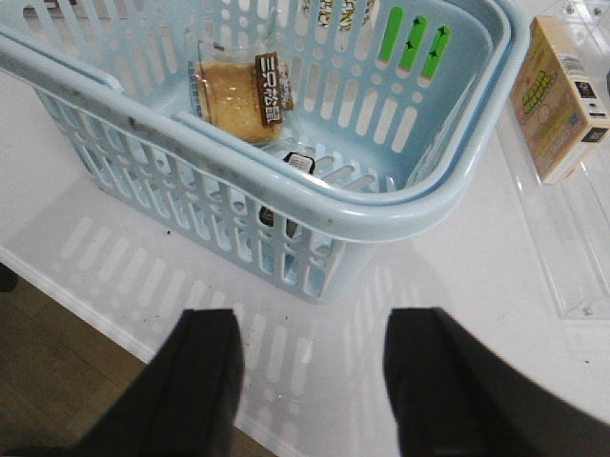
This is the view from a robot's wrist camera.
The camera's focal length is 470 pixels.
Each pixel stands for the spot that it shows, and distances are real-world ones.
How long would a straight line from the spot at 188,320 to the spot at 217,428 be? It comes to 2.9cm.
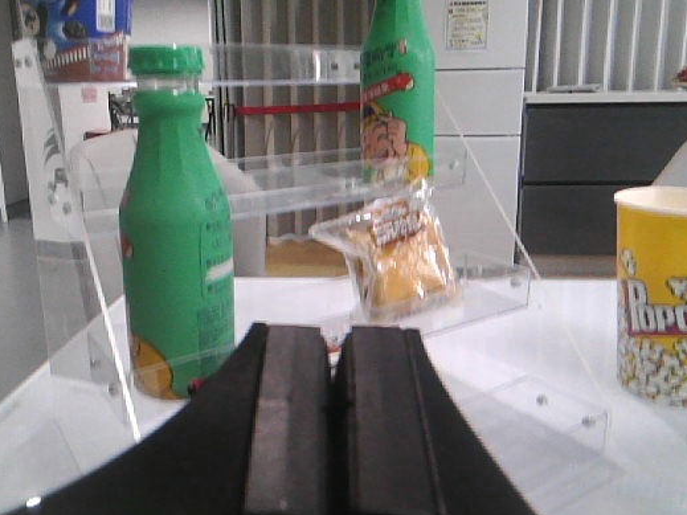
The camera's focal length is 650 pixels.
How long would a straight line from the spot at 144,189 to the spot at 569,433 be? It comes to 39.2cm.
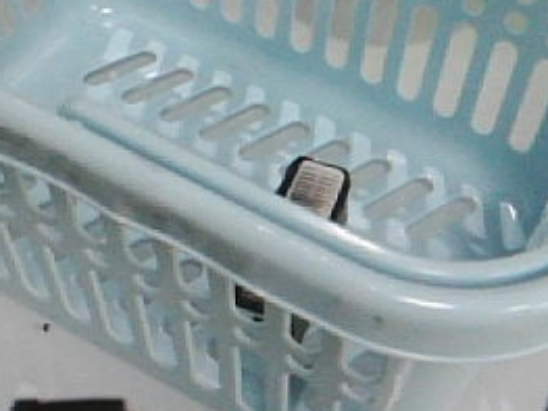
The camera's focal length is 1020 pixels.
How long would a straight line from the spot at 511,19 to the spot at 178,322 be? It comes to 18.8cm.
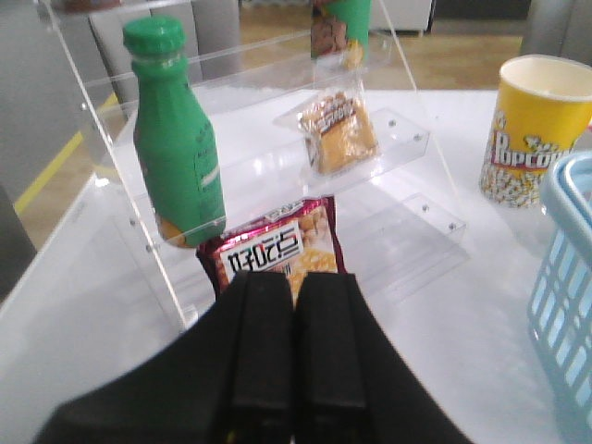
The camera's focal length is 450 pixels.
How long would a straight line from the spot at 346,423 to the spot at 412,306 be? It comes to 45.5cm.
